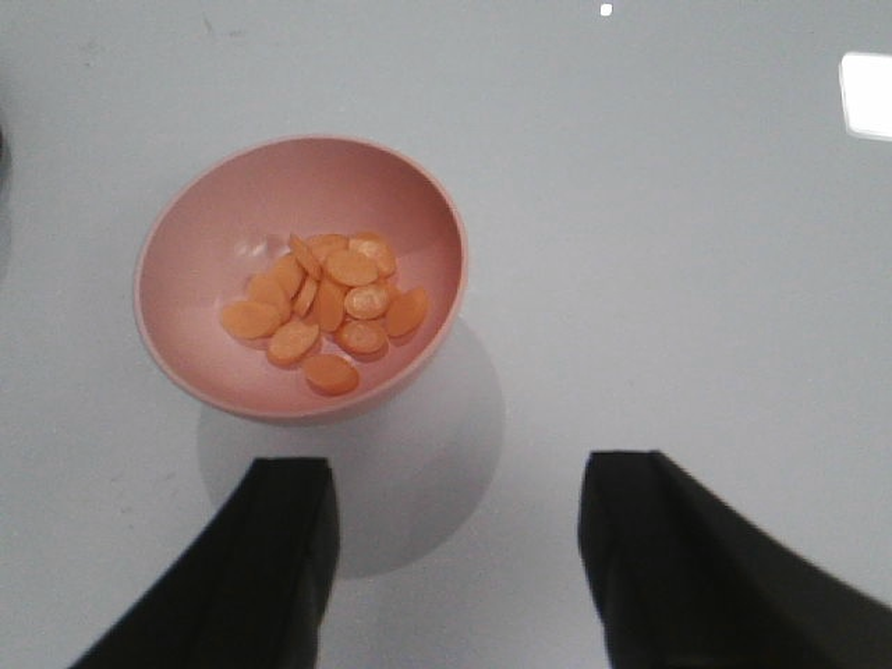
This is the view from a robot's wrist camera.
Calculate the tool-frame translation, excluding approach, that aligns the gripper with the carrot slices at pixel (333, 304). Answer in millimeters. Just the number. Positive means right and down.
[-54, 33]
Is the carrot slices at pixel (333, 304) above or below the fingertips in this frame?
above
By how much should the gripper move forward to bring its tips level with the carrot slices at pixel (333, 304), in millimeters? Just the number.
198
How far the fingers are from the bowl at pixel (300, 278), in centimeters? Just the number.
22.7
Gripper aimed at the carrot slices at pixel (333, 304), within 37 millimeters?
nope
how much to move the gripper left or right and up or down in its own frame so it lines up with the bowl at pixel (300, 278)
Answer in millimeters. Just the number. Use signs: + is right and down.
[-72, 26]
